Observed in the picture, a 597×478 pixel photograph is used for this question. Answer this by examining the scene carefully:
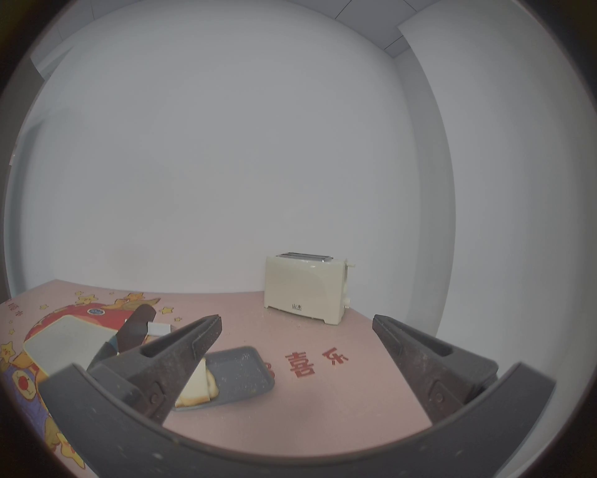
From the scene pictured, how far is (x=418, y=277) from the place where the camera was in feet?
3.327

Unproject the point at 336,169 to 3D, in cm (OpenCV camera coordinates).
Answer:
(17.6, -31.5, 69.0)

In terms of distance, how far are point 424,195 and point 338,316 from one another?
115.6cm

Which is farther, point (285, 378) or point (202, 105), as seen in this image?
point (202, 105)

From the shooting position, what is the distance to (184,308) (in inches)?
14.91

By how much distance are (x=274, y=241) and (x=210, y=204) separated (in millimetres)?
264

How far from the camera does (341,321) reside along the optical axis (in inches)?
15.35

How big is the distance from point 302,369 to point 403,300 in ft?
3.526

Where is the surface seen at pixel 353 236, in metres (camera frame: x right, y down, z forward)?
(0.263, -0.014, 0.740)

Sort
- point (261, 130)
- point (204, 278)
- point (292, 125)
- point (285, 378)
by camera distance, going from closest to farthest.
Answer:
1. point (285, 378)
2. point (204, 278)
3. point (261, 130)
4. point (292, 125)

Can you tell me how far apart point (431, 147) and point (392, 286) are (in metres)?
1.072

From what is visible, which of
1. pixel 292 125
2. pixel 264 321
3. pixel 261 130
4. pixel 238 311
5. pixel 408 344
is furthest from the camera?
pixel 292 125

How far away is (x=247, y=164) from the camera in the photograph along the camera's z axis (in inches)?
21.33

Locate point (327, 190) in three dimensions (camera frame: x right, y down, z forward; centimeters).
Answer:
(13.1, -20.8, 67.7)

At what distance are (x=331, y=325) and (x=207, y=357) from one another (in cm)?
28.4

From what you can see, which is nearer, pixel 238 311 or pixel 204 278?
pixel 238 311

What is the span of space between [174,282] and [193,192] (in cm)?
31.2

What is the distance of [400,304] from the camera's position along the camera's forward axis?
0.965m

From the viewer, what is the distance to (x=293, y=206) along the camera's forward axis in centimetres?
62.0

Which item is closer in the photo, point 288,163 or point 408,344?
point 408,344

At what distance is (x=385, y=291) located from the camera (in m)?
0.878

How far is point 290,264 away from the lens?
0.412 metres

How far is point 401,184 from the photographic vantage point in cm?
89.3
